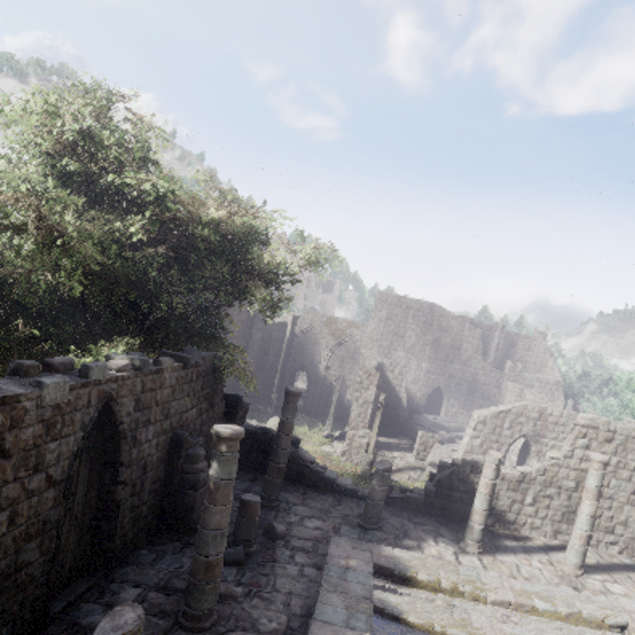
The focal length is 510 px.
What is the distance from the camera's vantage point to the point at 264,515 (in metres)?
16.3

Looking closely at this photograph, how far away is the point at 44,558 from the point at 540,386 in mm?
48004

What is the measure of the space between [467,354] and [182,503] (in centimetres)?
4005

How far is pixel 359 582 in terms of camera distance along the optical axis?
480 inches

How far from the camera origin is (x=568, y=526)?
18018 mm

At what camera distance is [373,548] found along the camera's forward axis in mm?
14261

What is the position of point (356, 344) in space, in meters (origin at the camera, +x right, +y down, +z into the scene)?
(4.05, 2.92, 50.52)

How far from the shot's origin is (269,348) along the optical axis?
4865cm

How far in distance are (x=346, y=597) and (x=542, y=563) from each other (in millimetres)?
8480

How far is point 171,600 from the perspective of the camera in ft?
35.6

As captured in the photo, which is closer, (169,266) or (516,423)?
(169,266)

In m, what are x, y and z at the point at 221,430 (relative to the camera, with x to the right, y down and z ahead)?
(-1.77, 2.18, 9.91)

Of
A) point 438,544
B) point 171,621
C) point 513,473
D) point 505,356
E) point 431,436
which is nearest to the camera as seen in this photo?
point 171,621

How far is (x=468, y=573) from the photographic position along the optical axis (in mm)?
13720

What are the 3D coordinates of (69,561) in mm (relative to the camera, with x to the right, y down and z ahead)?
(-4822, 4891, 10527)

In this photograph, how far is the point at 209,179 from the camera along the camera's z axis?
2091cm

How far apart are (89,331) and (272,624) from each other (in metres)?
9.43

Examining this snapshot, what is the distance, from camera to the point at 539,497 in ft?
59.7

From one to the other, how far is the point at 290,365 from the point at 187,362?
3673 cm

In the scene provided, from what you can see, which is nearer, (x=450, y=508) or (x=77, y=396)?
(x=77, y=396)

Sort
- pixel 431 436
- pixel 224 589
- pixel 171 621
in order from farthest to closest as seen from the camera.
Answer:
pixel 431 436 → pixel 224 589 → pixel 171 621

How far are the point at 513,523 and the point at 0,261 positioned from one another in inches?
725

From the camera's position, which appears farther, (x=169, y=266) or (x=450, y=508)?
(x=450, y=508)
